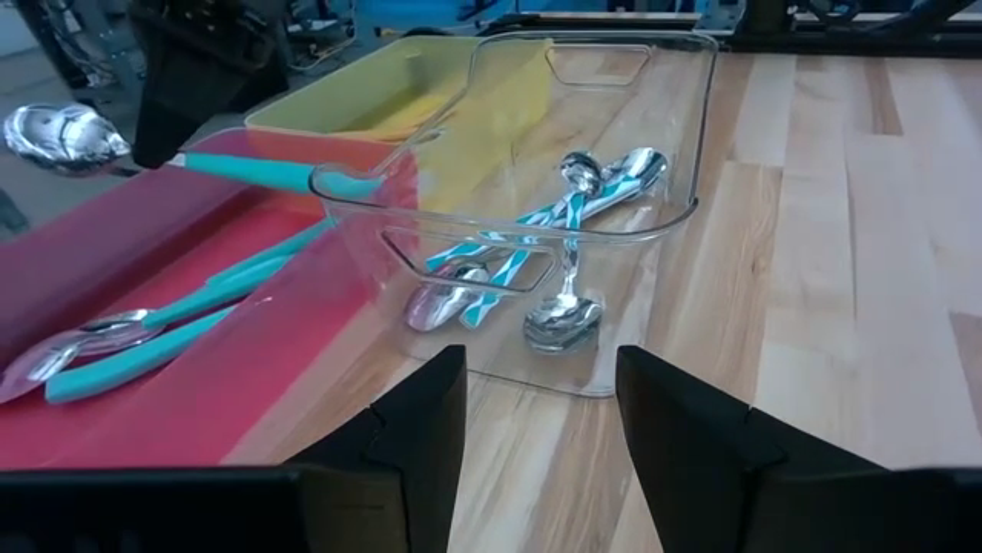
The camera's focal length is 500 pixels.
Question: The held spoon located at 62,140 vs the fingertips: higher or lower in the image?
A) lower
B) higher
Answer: B)

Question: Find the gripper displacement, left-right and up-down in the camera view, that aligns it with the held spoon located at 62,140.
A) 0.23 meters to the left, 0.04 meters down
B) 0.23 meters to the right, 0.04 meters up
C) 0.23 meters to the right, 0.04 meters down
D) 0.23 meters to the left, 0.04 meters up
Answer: D)

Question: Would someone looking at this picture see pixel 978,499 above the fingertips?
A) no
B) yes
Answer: A)

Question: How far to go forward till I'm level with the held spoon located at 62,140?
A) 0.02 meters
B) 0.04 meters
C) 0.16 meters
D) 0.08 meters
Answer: C)

